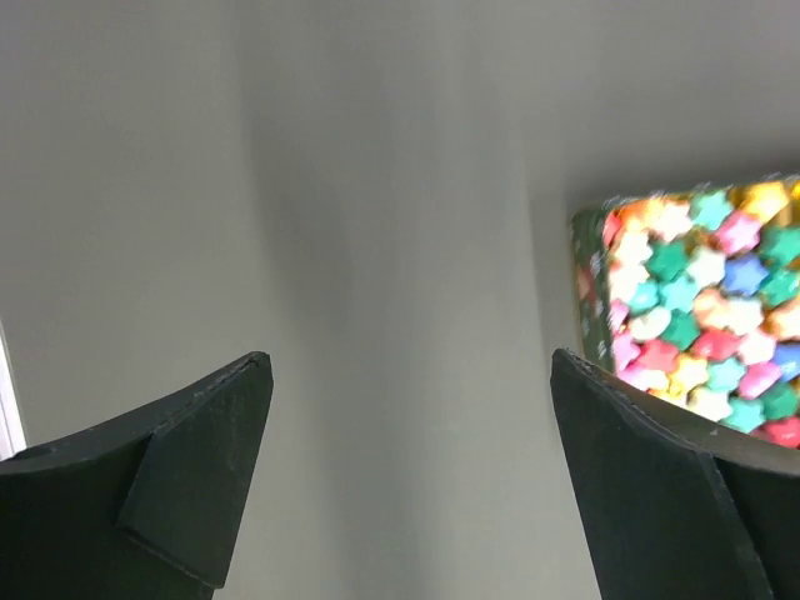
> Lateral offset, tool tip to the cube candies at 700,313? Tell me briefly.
Something like 171 mm to the right.
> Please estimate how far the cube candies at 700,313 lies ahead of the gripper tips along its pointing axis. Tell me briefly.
Around 98 mm to go.
